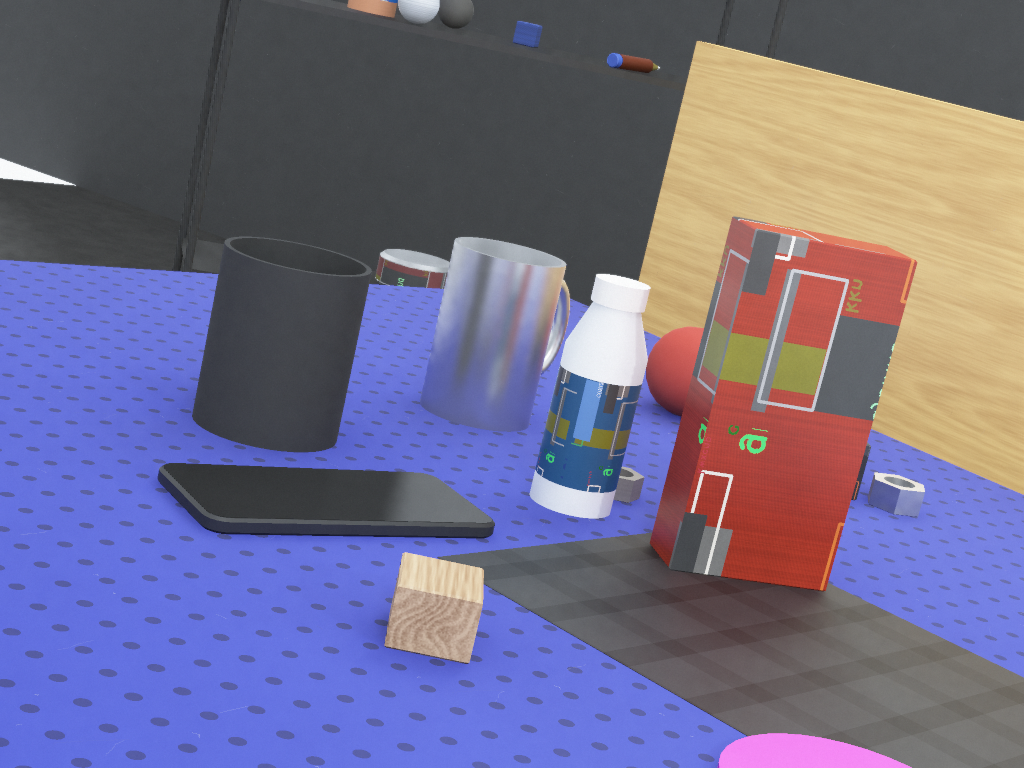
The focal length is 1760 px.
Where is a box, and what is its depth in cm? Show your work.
Position in the image: (780, 404)
Edges: (738, 579), (826, 234)
Size in the image = √((826 - 738)² + (579 - 234)²) = 356 px
Physical size ≈ 18.3 cm
Depth = focal length × physical size / size in the image = 1760 × 18.3 / 356 = 90.5 cm
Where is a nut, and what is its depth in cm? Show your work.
Position in the image: (896, 494)
Edges: (870, 487), (921, 502)
Size in the image = √((921 - 870)² + (502 - 487)²) = 53 px
Physical size ≈ 3.3 cm
Depth = focal length × physical size / size in the image = 1760 × 3.3 / 53 = 109.6 cm
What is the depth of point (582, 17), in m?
4.468
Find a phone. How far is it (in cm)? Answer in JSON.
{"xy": [322, 502], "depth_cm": 86.0}
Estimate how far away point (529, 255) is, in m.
1.133
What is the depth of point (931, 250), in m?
1.426
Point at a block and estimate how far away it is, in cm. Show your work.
Position in the image: (435, 608)
Edges: (392, 599), (479, 617)
Size in the image = √((479 - 392)² + (617 - 599)²) = 89 px
Physical size ≈ 3.6 cm
Depth = focal length × physical size / size in the image = 1760 × 3.6 / 89 = 71.2 cm
